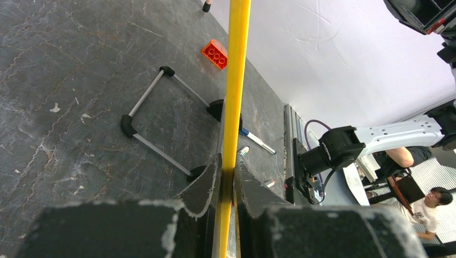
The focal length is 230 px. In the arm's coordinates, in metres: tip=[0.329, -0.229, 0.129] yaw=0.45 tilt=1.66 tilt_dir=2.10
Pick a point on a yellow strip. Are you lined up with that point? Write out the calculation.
Yellow strip: pixel (241, 12)
Where the gripper would land if lowered straight down: (134, 220)
Error right in the image ≈ -0.060 m (measured in the arm's xy plane; from this camera angle, the point appears right of the landing spot)
Error up in the image ≈ -0.014 m (measured in the arm's xy plane; from this camera angle, the point appears above the landing spot)
Image right, in the arm's axes = (cos(yaw), sin(yaw)) = (cos(0.45), sin(0.45)) = (0.900, 0.435)
Image up, in the arm's axes = (-sin(yaw), cos(yaw)) = (-0.435, 0.900)
Move = error right · image right + error up · image up = -0.060 · (0.900, 0.435) + (-0.014) · (-0.435, 0.900) = (-0.048, -0.039) m
New position = tip + move = (0.329, -0.229) + (-0.048, -0.039) = (0.281, -0.268) m
Length of the move = √((-0.048)² + (-0.039)²) = 0.062 m
Lined up (within 0.02 m)? 0.062 ≥ 0.02, so no
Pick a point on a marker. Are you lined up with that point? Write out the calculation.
Marker: pixel (246, 149)
Where the gripper would land if lowered straight down: (134, 220)
Error right in the image ≈ 0.159 m
Error up in the image ≈ 0.183 m
Image right, in the arm's axes = (cos(yaw), sin(yaw)) = (cos(0.45), sin(0.45)) = (0.900, 0.435)
Image up, in the arm's axes = (-sin(yaw), cos(yaw)) = (-0.435, 0.900)
Move = error right · image right + error up · image up = 0.159 · (0.900, 0.435) + 0.183 · (-0.435, 0.900) = (0.063, 0.234) m
New position = tip + move = (0.329, -0.229) + (0.063, 0.234) = (0.392, 0.005) m
Length of the move = √(0.063² + 0.234²) = 0.242 m
Lined up (within 0.02 m)? 0.242 ≥ 0.02, so no
